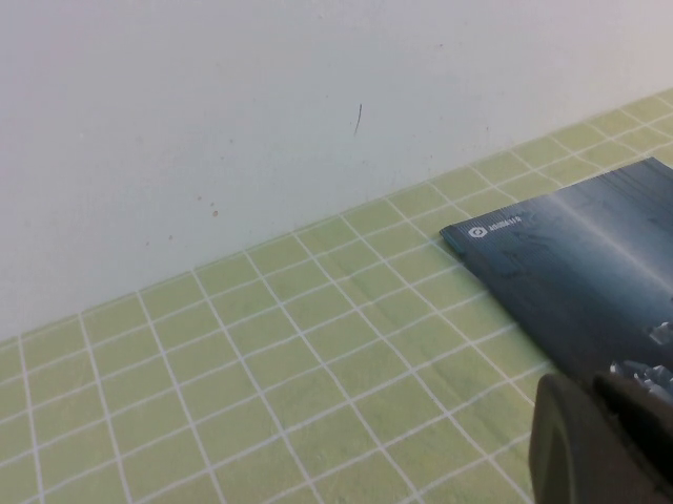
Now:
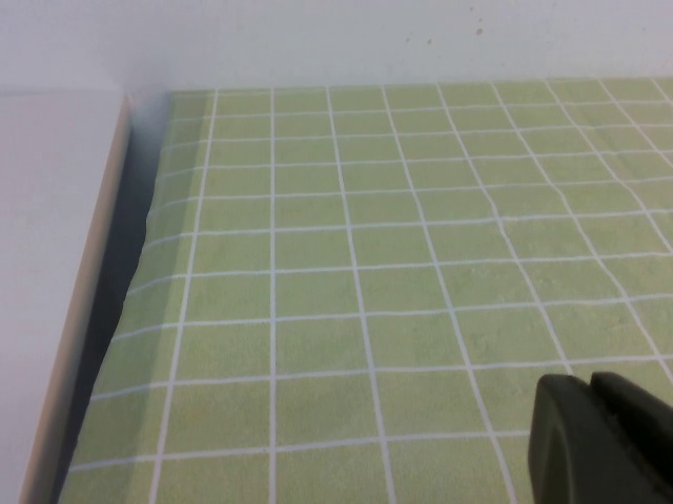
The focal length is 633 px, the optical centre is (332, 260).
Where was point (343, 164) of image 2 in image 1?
[113, 417]
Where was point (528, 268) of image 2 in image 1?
[321, 489]
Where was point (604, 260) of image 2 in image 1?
[388, 449]
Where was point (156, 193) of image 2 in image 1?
out of view
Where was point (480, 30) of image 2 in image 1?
[215, 213]
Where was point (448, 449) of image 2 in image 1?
out of view
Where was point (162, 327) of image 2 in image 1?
out of view
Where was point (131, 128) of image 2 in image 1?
out of view
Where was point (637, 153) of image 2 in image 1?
[391, 296]
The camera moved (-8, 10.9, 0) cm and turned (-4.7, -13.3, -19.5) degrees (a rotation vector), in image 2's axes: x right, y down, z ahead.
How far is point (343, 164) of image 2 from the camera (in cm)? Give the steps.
In image 1: (113, 417)
Lens distortion: small
Corrected for the turn = (113, 417) rotated by (4.7, 13.3, 19.5) degrees = (239, 304)
Disparity in y = 304 - 164 = 140 px
Pixels from centre = 304 - 260 = 44 px
Depth = (focal length * move down - pixels from centre * move ahead) / disparity = (633 * 10.9 - 44 * 0) / 140 = (6899.7 - 0) / 140 = 6899.7 / 140 = 49.3 cm
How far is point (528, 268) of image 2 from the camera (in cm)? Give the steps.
In image 1: (321, 489)
Lens distortion: small
Corrected for the turn = (321, 489) rotated by (4.7, 13.3, 19.5) degrees = (399, 443)
Disparity in y = 443 - 268 = 175 px
Pixels from centre = 443 - 260 = 183 px
Depth = (focal length * move down - pixels from centre * move ahead) / disparity = (633 * 10.9 - 183 * 0) / 175 = (6899.7 - 0) / 175 = 6899.7 / 175 = 39.4 cm
